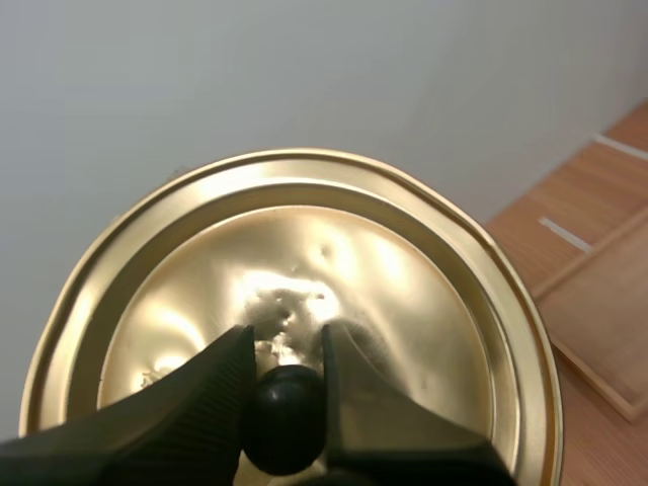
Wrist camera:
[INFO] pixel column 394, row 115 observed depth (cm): 42.8
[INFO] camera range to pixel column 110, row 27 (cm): 30.4
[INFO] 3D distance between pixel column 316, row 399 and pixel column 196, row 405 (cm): 4.1
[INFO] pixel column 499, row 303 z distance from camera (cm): 13.5
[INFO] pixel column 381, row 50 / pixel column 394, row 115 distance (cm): 6.9
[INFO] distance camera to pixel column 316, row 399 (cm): 10.9
